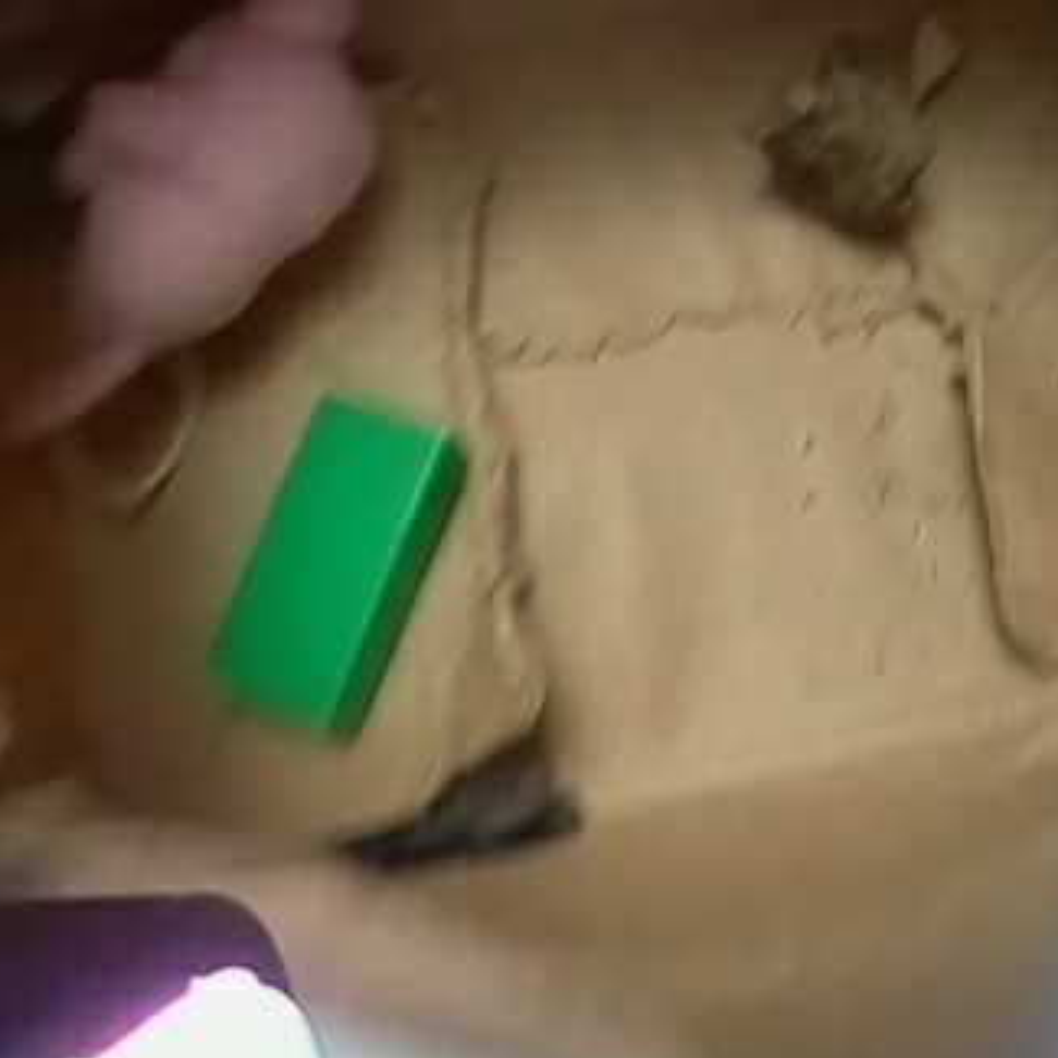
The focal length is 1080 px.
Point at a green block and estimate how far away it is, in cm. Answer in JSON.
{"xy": [337, 563], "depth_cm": 21.4}
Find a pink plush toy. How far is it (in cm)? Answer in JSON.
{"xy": [207, 148], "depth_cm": 20.4}
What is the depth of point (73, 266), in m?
0.21
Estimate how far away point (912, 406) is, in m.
0.23
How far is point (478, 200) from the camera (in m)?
0.23
